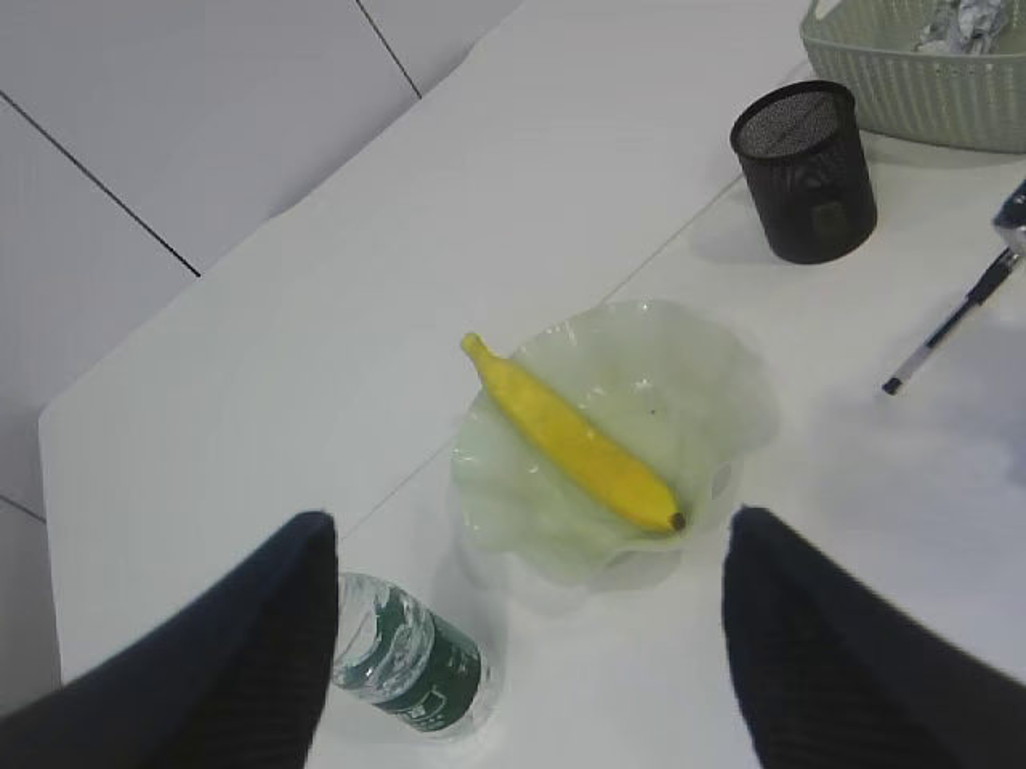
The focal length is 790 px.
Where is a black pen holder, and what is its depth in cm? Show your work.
Position in the image: (805, 169)
Endpoints: (781, 89), (837, 258)
Apparent size = √((837 - 781)² + (258 - 89)²) = 178 px
Actual size ≈ 13.1 cm
Distance = focal length × actual size / apparent size = 790 × 13.1 / 178 = 58.1 cm
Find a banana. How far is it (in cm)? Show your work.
Position in the image: (569, 434)
Endpoints: (551, 460), (586, 416)
Apparent size = √((586 - 551)² + (460 - 416)²) = 56 px
Actual size ≈ 4.1 cm
Distance = focal length × actual size / apparent size = 790 × 4.1 / 56 = 57.8 cm
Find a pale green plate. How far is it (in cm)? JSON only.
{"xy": [704, 377], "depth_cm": 54.7}
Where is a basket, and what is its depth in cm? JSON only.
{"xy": [930, 82], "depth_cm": 56.7}
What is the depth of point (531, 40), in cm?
107.4
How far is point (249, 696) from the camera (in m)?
0.088
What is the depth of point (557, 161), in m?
0.859
